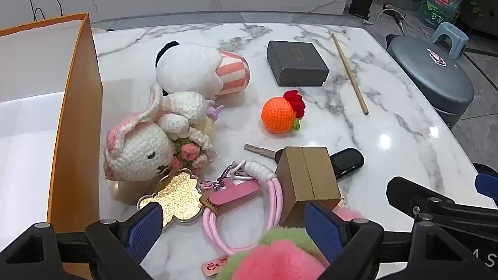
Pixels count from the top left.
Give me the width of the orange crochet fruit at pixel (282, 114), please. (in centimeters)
Maybe 5 centimeters.

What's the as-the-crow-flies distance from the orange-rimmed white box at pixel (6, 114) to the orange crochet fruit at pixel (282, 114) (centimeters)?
Somewhere around 37 centimeters.

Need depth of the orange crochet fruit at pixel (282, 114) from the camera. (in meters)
0.34 meters or so.

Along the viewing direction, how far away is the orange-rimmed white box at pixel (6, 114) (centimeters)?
Around 33 centimeters.

